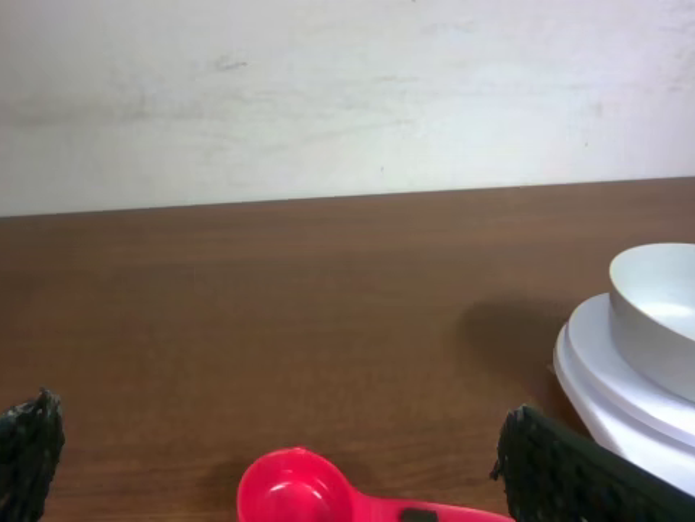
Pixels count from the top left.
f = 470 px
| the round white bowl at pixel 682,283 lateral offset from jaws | 10.4 inches to the right. |
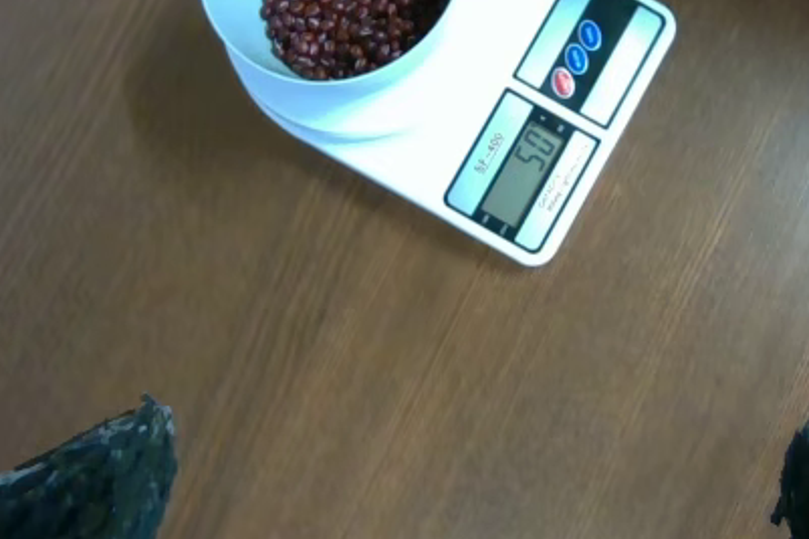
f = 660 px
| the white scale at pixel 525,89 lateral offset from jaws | 0.7 inches to the right. |
